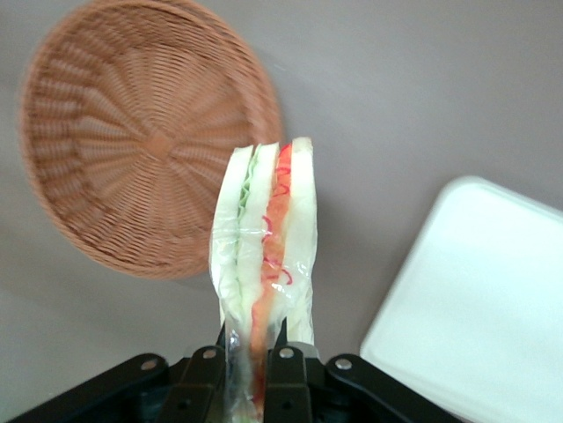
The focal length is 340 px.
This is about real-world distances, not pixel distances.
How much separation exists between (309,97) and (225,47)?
10.5 cm

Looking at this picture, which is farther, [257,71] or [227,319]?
[257,71]

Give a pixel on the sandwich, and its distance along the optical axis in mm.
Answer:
[264,238], 148 mm

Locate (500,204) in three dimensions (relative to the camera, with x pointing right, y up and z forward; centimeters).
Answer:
(24.0, 1.3, 37.5)

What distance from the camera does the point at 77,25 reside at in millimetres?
343

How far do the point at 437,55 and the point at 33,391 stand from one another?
2.287 ft

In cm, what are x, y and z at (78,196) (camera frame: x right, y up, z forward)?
(-24.8, 2.4, 40.9)

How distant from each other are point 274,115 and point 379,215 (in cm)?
16.7

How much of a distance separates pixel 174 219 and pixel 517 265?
403 mm

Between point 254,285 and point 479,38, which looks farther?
point 479,38

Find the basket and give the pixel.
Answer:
(132,141)

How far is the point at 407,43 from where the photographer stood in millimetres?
358

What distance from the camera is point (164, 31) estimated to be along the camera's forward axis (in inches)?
13.92

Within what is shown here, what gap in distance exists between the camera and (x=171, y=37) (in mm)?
359

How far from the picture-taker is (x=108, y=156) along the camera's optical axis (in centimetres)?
40.8

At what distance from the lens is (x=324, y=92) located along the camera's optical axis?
1.235 feet

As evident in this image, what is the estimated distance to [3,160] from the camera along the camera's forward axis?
17.24 inches

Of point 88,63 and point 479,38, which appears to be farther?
point 88,63

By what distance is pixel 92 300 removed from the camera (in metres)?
0.462
